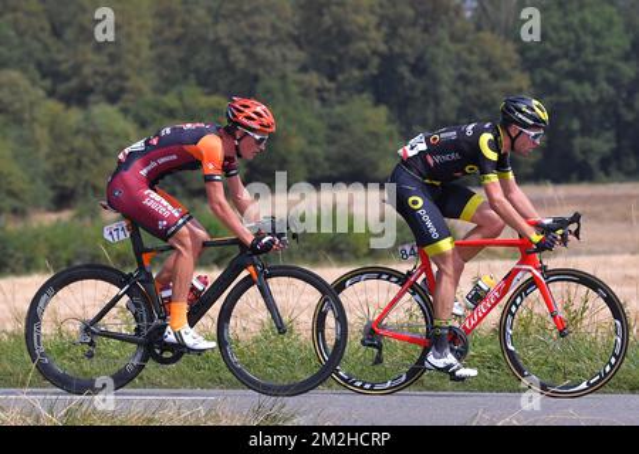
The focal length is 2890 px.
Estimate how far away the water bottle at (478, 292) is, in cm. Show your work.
Opposite edges: (492, 276), (466, 306)
Real span ~ 24.7 cm
Apparent span = sqrt((492 - 466)**2 + (306 - 276)**2) = 40 px
Depth = focal length * real span / apparent span = 2890 * 24.7 / 40 = 1784.6 cm
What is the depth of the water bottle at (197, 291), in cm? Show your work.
Opposite edges: (197, 275), (190, 305)
Real span ~ 18.8 cm
Apparent span = sqrt((197 - 190)**2 + (305 - 275)**2) = 31 px
Depth = focal length * real span / apparent span = 2890 * 18.8 / 31 = 1752.6 cm
